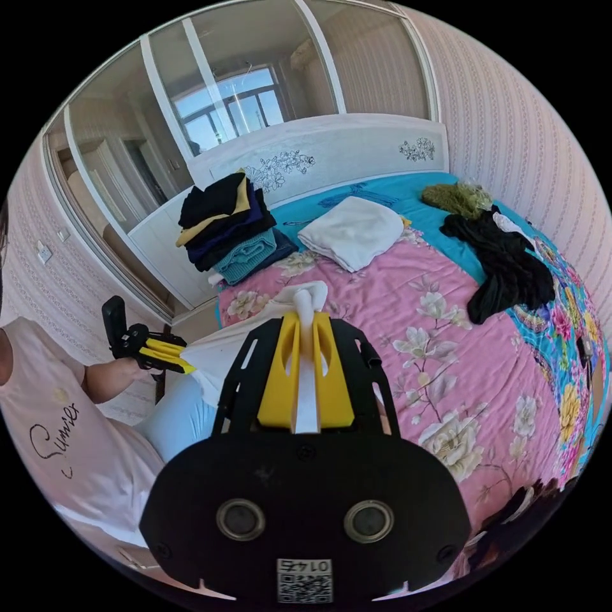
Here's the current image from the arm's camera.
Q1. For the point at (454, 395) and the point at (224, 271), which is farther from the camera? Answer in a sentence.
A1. Checking the point at (454, 395) against the point at (224, 271), the farther from the camera turns out to be the point at (224, 271).

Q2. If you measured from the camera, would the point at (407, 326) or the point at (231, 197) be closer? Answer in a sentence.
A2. Of the point at (407, 326) and the point at (231, 197), the camera is closer to the point at (407, 326).

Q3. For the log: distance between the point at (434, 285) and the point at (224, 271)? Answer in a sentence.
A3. In the real scene, the point at (434, 285) and the point at (224, 271) are separated by 29.2 inches, point to point.

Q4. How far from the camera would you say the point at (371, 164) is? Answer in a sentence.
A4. Seen from the camera, the point at (371, 164) lies at a depth of 36.2 inches.

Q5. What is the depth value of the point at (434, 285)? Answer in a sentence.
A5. Measured from the camera, the point at (434, 285) is 18.8 inches away.

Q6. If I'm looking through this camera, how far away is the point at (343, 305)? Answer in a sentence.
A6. The distance between the lens and the point at (343, 305) is 20.5 inches.

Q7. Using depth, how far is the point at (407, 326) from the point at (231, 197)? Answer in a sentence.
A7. A string stretched from the point at (407, 326) to the point at (231, 197) would measure 27.3 inches.

